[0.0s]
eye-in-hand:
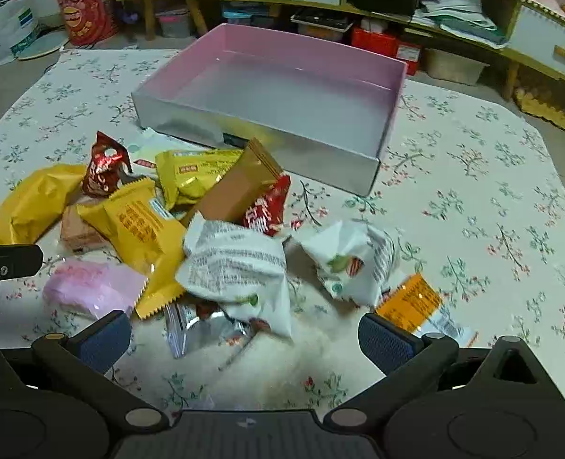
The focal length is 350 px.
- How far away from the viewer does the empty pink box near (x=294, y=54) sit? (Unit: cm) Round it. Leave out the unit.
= 41
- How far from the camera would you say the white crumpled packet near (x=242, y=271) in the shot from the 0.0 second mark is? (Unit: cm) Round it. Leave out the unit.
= 20
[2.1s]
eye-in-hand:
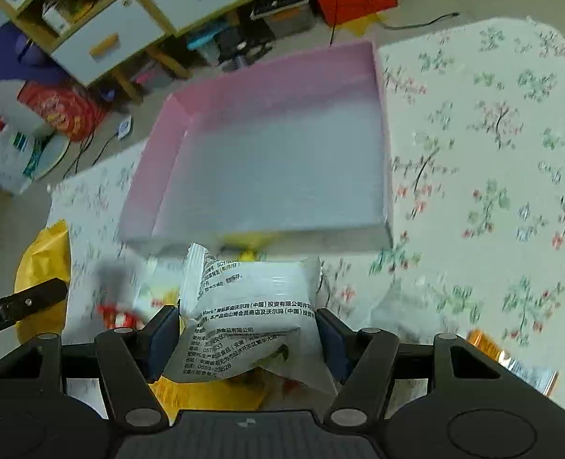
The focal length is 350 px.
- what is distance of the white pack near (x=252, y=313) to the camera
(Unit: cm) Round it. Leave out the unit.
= 13
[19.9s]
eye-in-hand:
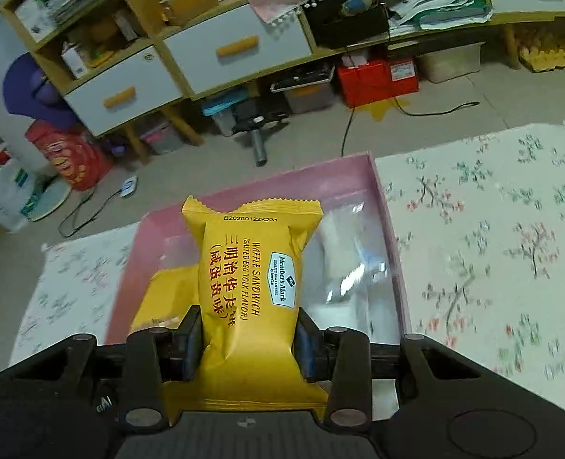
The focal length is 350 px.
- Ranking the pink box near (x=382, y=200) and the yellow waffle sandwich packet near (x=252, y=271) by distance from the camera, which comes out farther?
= pink box
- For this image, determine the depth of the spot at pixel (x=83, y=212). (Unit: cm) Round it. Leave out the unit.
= 118
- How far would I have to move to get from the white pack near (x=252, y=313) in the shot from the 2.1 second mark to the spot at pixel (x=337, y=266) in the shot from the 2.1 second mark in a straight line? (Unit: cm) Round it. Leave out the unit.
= 14
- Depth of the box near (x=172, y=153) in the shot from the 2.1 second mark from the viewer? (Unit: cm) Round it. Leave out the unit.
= 39
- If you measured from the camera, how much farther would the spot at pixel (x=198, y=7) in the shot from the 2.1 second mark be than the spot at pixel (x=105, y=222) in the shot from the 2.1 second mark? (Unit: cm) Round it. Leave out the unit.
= 42
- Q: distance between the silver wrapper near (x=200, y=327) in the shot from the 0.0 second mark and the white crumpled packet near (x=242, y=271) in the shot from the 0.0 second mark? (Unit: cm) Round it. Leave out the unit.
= 5
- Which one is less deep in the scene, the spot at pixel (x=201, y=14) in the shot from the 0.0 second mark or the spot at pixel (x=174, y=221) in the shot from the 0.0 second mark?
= spot at pixel (x=174, y=221) in the shot from the 0.0 second mark
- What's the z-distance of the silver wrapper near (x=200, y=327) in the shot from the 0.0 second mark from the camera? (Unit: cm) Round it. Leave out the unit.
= 21
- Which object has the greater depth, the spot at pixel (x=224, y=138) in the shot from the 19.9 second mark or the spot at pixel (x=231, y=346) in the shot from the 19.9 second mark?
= spot at pixel (x=224, y=138) in the shot from the 19.9 second mark
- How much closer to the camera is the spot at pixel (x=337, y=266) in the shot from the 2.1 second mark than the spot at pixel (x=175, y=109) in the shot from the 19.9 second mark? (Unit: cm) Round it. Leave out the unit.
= 79
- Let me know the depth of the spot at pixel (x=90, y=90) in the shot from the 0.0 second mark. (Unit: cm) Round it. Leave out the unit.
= 40
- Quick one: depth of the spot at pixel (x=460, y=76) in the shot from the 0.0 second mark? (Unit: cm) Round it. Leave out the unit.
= 102
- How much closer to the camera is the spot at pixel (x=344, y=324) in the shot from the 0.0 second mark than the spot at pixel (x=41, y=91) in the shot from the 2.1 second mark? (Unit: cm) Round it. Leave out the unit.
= 79
